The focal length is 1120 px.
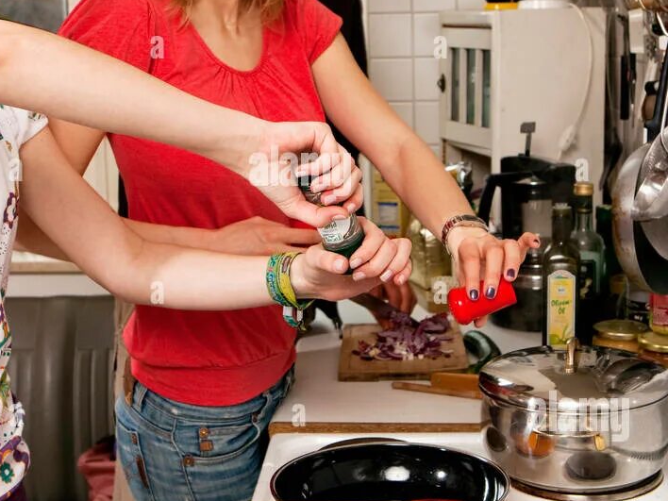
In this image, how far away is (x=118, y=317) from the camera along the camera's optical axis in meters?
2.00

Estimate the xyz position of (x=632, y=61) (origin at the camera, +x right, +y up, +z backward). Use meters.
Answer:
(0.54, 0.34, -2.04)

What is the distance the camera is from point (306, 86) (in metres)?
1.44

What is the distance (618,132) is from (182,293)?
1.20 metres

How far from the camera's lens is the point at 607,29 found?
2.23m

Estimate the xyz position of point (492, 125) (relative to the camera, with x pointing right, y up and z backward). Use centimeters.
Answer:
(32, 25, -226)

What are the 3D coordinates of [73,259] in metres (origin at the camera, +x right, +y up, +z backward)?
(-0.30, -0.01, -1.28)

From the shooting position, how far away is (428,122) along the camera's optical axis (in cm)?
287

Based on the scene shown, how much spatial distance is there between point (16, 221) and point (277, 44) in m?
0.46

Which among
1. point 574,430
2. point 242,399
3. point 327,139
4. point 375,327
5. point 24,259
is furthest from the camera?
point 24,259

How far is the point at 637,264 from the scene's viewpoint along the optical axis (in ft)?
4.66

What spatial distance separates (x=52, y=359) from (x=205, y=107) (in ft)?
5.78

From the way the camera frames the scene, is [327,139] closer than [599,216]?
Yes

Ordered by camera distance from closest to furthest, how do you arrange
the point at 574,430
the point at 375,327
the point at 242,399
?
the point at 574,430 → the point at 242,399 → the point at 375,327

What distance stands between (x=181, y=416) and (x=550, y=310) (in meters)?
0.56

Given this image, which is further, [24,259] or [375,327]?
[24,259]

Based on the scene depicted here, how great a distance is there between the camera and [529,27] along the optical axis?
2.19 m

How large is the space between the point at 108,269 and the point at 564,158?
1227 mm

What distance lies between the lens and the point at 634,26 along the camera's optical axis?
1.90 meters

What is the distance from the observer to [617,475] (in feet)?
3.95

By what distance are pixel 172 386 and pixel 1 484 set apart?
33 centimetres

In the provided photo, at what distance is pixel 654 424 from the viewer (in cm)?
120

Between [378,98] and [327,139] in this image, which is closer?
[327,139]
